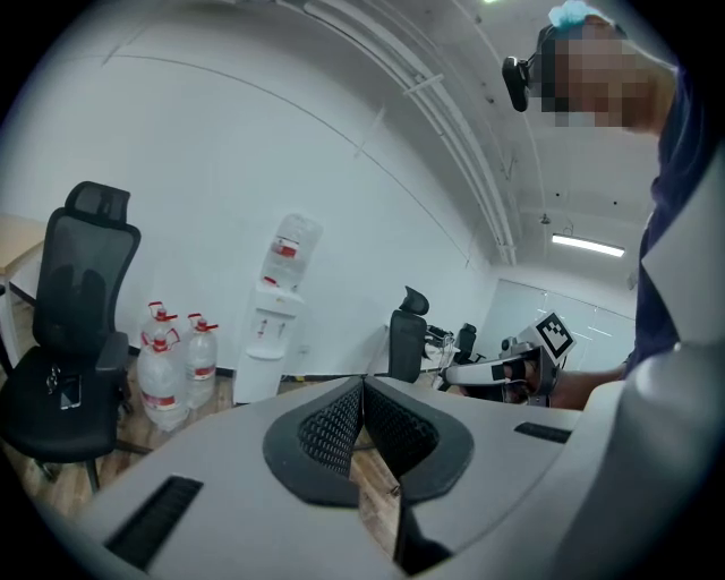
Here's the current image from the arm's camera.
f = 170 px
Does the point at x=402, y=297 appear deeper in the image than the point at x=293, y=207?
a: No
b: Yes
b
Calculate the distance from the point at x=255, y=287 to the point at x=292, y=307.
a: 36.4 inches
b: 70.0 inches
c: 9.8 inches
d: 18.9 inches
c
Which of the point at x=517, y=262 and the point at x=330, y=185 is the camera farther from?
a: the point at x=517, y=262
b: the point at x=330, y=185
a
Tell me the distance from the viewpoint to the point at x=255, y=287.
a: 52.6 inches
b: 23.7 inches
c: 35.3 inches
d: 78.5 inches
c
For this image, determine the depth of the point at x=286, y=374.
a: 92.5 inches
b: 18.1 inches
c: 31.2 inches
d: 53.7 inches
d
